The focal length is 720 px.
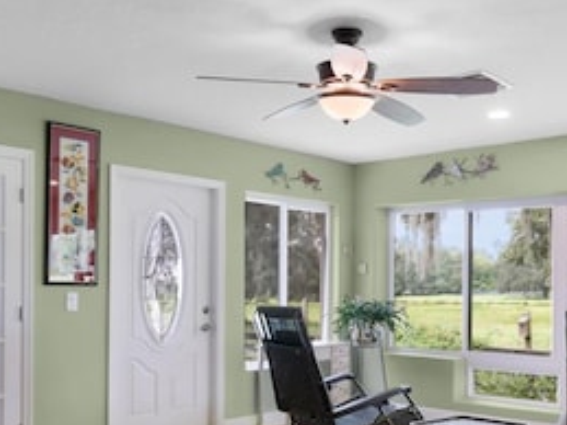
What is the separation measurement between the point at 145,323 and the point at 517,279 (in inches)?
124

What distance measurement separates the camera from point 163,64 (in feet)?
13.9

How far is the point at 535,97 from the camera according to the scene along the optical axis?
4.61m

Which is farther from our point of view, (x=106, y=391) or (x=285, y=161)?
(x=285, y=161)

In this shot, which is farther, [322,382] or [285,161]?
[285,161]

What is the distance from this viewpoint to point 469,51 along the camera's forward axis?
3.79m

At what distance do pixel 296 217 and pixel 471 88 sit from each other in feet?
11.9

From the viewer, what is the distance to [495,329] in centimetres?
615

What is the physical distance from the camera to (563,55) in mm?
3815

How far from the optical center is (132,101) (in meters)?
5.07

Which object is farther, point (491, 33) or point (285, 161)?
point (285, 161)

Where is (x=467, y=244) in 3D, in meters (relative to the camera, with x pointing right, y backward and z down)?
(1.69, -6.45, 0.29)

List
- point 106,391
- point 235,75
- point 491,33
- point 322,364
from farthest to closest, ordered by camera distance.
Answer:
point 322,364, point 106,391, point 235,75, point 491,33

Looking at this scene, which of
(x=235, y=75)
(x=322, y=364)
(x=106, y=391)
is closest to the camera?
(x=235, y=75)

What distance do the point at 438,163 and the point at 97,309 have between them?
3.23 metres

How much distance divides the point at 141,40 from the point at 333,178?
3.45 metres

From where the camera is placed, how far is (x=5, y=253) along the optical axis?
4.77 m

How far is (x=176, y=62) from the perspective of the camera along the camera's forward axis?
417 cm

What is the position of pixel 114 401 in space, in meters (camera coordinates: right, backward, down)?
(-1.21, -5.21, 1.38)

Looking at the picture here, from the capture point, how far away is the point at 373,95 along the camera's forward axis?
11.3 feet

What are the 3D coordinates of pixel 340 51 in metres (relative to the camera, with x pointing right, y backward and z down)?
(0.27, -3.38, -0.72)

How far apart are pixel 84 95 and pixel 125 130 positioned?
552mm

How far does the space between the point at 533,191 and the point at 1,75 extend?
3.96m
